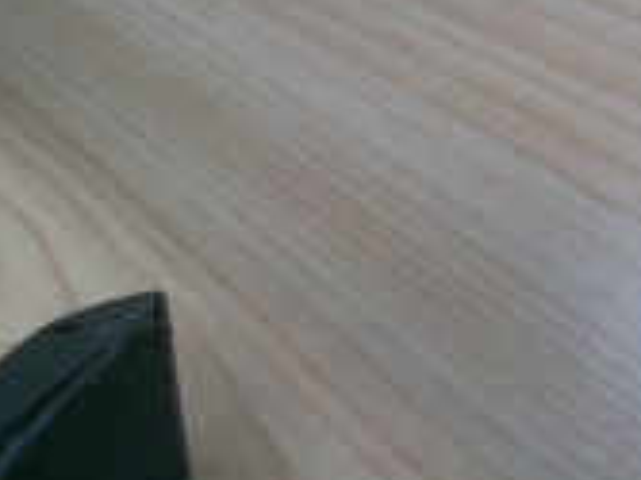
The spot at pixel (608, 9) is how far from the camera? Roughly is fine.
129 mm.
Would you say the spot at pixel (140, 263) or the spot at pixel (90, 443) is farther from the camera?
The spot at pixel (140, 263).
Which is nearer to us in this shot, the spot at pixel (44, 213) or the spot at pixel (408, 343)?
The spot at pixel (408, 343).
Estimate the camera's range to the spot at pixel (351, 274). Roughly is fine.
115 mm.
